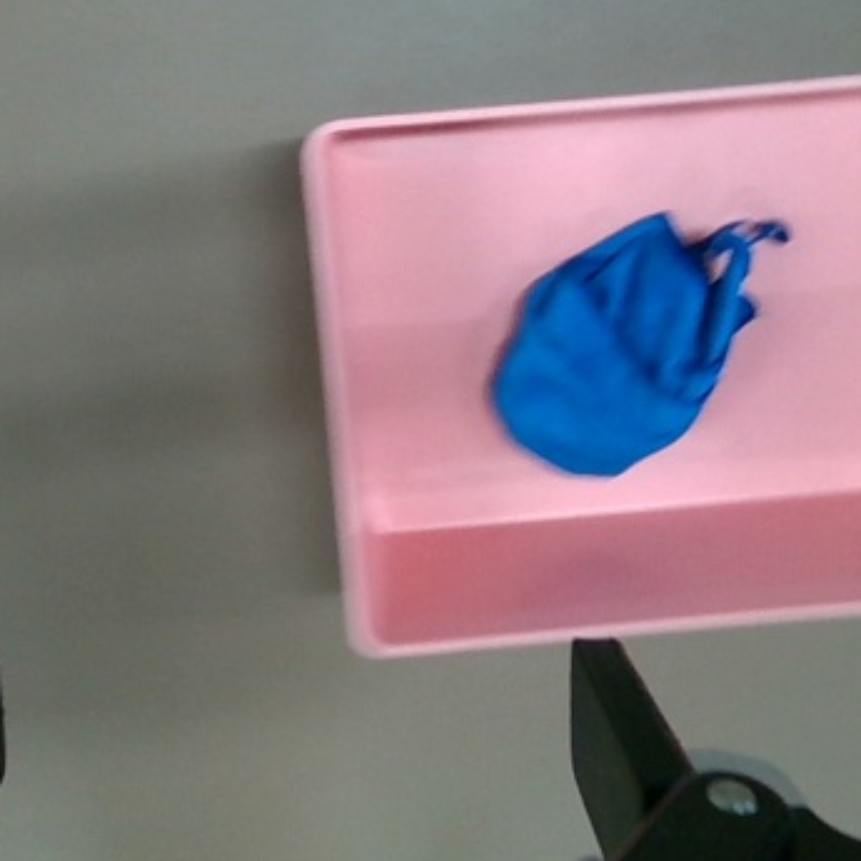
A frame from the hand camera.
EE-frame delta to the wad ... 15 cm to the right / 1 cm up / 32 cm forward
the bin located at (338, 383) depth (from camera) ... 42 cm
